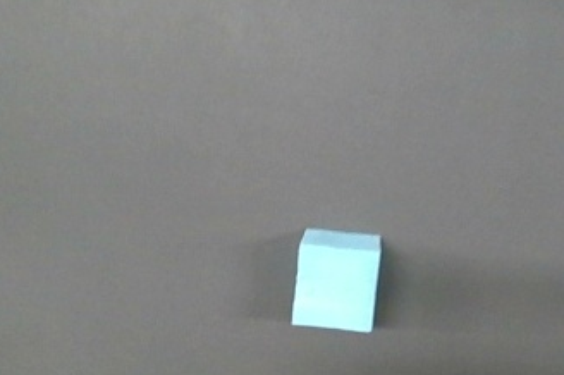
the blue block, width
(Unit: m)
0.056
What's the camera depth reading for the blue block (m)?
0.467
